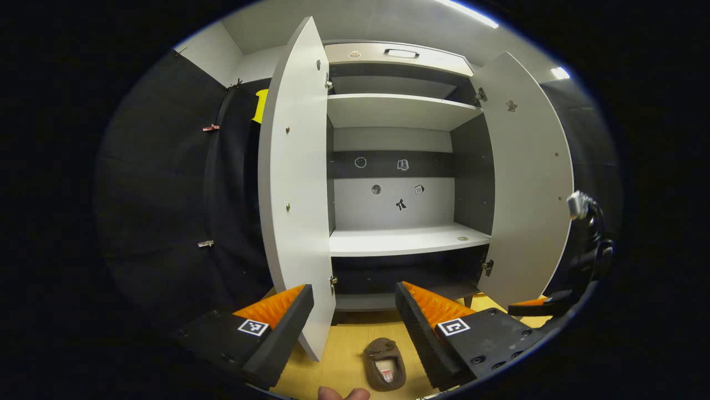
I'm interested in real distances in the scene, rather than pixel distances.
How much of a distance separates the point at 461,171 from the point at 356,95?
19.72 inches

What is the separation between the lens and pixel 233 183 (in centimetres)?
82.1

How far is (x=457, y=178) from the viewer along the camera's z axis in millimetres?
645

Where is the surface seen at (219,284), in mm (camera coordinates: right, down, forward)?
(-771, 540, 676)

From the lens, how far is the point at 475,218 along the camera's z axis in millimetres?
507

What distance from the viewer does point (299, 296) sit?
120 mm

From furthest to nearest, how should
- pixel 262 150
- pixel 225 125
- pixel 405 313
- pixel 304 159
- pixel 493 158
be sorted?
1. pixel 225 125
2. pixel 493 158
3. pixel 304 159
4. pixel 262 150
5. pixel 405 313

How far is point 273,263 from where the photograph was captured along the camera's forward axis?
0.16 metres

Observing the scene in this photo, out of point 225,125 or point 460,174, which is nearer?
point 460,174

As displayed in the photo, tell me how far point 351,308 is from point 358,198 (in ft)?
1.46

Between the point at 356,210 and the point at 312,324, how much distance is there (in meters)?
0.51

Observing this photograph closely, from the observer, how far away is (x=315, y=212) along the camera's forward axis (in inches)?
12.21

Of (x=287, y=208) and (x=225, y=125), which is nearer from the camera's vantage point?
(x=287, y=208)

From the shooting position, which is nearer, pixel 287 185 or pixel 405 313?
pixel 405 313

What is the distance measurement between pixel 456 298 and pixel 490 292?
11.1 cm

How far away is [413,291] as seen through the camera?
12.0 cm

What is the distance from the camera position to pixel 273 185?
16.0 cm

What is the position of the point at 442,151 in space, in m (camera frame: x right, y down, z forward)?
(0.380, -0.244, 0.674)

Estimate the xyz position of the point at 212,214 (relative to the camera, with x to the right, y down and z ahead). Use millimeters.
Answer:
(-781, 84, 733)

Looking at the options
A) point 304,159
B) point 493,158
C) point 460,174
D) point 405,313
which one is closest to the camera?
point 405,313

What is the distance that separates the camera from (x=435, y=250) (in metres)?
0.40

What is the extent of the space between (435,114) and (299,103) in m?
0.49

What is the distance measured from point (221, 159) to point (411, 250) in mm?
1089
